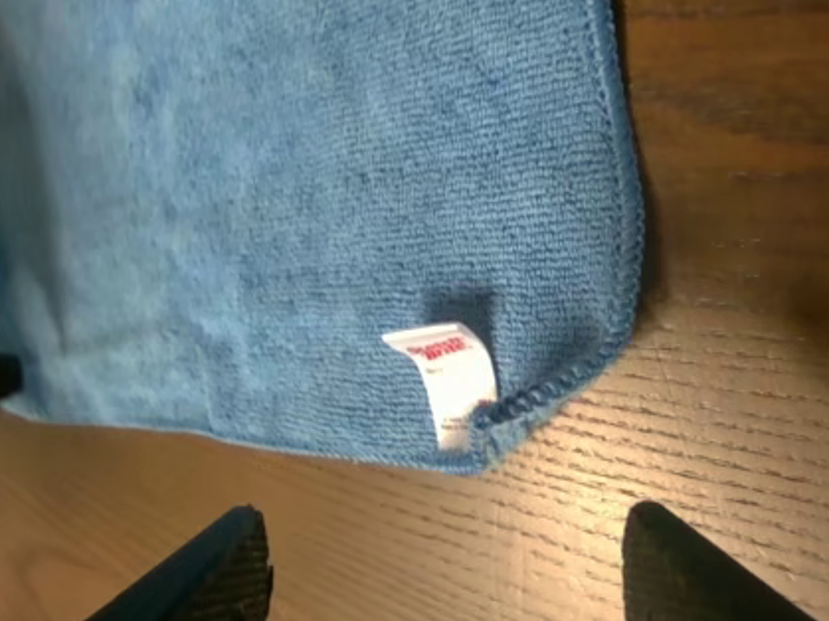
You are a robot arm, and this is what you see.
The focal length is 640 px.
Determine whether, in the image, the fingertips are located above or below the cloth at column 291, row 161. below
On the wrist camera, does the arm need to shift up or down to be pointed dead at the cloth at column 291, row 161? up
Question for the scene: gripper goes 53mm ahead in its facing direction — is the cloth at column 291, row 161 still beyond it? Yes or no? yes
